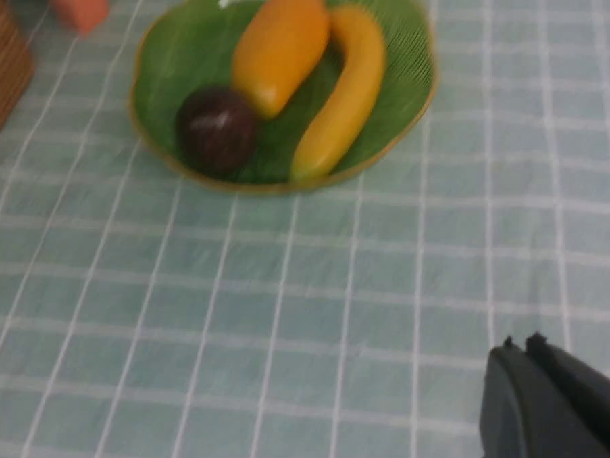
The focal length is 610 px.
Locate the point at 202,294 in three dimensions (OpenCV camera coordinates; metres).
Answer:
(-0.073, 0.047, 0.435)

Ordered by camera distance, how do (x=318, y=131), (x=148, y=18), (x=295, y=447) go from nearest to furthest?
(x=295, y=447) < (x=318, y=131) < (x=148, y=18)

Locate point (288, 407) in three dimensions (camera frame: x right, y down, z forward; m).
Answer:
(-0.011, 0.113, 0.386)

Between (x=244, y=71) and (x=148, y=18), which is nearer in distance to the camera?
(x=244, y=71)

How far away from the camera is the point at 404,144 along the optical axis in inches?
19.65

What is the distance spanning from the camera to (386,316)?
0.417m

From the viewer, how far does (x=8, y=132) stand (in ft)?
1.757

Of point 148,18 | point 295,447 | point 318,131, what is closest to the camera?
point 295,447

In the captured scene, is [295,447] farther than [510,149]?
No

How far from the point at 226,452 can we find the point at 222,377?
0.159 feet

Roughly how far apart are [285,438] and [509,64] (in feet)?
1.206

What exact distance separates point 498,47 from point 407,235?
0.215 metres

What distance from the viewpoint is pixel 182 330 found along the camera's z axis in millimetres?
421

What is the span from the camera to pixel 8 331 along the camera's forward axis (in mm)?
429

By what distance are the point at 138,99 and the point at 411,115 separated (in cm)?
21.8

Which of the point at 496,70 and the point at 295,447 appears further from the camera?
the point at 496,70

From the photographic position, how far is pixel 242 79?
484 millimetres

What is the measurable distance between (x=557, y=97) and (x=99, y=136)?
1.265ft

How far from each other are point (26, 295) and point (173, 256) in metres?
0.111

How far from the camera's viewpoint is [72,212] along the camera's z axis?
48.4 cm

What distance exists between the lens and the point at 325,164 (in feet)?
1.482

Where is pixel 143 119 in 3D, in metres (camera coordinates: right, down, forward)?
(-0.129, -0.087, 0.488)

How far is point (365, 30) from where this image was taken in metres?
0.514
